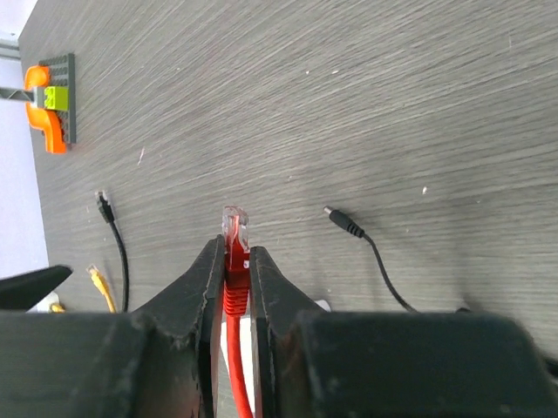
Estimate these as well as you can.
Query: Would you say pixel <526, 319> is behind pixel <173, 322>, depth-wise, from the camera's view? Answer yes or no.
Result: Yes.
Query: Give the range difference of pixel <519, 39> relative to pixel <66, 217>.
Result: Estimated -421 mm.
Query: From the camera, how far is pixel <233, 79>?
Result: I'd estimate 298 mm.
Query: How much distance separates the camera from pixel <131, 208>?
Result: Around 435 mm.
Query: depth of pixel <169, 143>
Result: It's roughly 366 mm from the lens.
